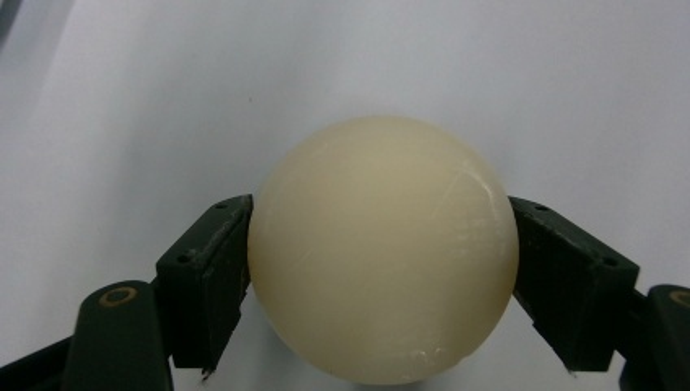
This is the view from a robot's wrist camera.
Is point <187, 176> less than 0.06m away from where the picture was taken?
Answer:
no
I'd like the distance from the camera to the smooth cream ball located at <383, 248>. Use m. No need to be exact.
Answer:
~0.07m
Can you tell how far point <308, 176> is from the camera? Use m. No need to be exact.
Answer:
~0.08m
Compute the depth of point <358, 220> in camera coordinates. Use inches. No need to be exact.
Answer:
~3in
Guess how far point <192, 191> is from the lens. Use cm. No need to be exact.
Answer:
~12cm
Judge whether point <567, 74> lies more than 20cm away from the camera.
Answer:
no
